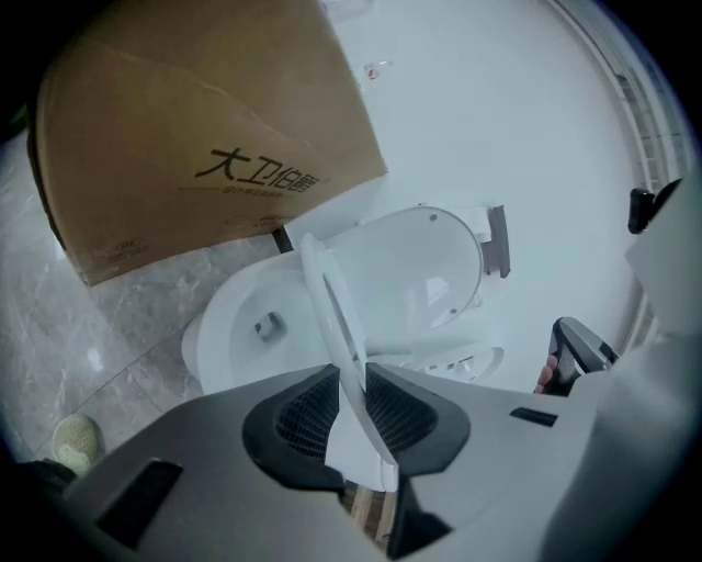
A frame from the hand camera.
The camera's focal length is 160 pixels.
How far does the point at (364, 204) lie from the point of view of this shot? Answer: Approx. 67.0 cm.
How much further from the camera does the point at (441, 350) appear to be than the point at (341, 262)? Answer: Approx. 26.1 cm.
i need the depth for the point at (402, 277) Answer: Approx. 44.0 cm.
